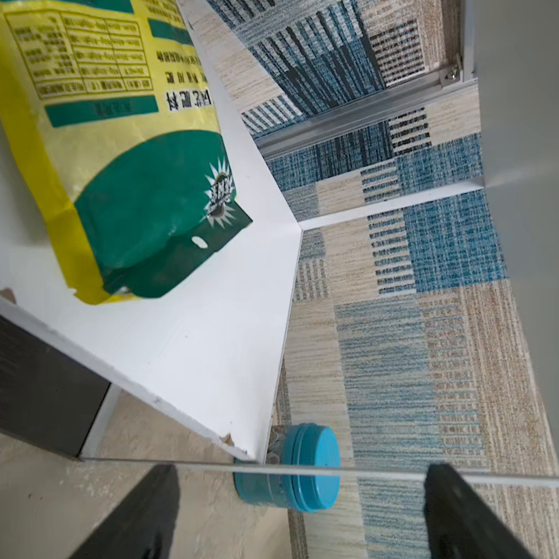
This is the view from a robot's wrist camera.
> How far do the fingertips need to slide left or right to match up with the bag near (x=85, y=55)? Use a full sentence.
Centering the tool tip on the bag near (x=85, y=55) calls for a sideways translation of 7.2 cm to the left.
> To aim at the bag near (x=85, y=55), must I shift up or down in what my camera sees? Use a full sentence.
To aim directly at the bag near (x=85, y=55), the end effector must shift, in its own camera frame, up.
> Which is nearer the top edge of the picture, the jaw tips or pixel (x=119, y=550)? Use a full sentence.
The jaw tips are nearer the top of the picture than pixel (x=119, y=550).
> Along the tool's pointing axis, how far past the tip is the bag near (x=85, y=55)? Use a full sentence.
Moving straight along its axis, the tool tip reaches the level of the bag near (x=85, y=55) after 7.5 cm.
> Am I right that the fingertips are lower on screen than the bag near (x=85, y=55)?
Yes.
